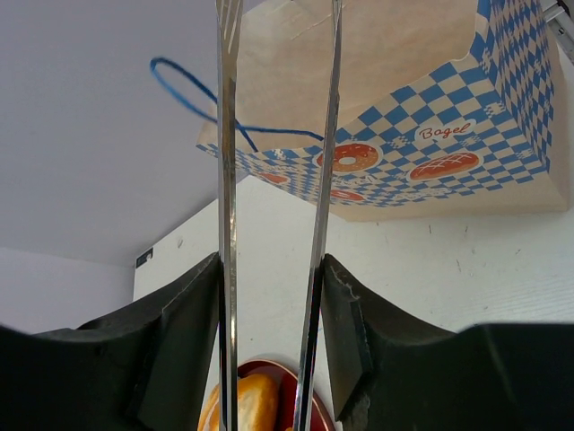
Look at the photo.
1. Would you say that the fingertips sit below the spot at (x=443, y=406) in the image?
No.
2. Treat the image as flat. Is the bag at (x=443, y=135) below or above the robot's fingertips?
Above.
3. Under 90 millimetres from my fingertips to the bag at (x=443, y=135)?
No.
